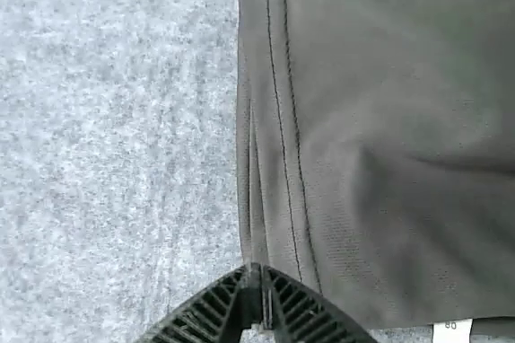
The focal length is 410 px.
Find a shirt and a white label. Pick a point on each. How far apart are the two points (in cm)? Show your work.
Shirt: pixel (404, 160), depth: about 15.4 cm
White label: pixel (451, 336), depth: about 17.1 cm
Offset in the image plane: about 7.5 cm
Depth offset = 17.1 - 15.4 = 1.7 cm
Distance = sqrt(offset in the image plane^2 + depth offset^2) = sqrt(7.5^2 + 1.7^2) = 7.7 cm
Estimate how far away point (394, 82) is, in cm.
15.6
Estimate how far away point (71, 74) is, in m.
0.18
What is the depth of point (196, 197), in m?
0.18
